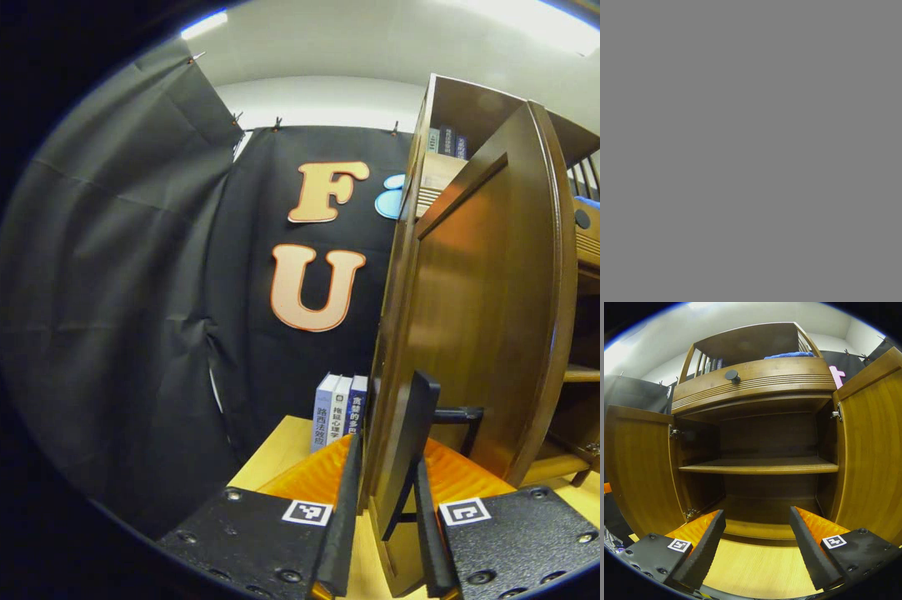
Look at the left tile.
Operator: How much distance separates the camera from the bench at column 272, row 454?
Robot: approx. 58.7 cm
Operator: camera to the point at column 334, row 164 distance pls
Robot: approx. 93.0 cm
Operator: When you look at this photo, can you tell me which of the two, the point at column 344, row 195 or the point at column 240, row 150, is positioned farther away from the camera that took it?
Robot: the point at column 240, row 150
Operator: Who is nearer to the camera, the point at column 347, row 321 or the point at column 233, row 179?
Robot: the point at column 347, row 321
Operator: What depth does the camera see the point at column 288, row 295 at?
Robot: approx. 93.8 cm
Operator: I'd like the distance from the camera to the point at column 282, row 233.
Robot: approx. 96.1 cm
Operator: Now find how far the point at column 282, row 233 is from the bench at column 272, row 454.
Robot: approx. 80.8 cm
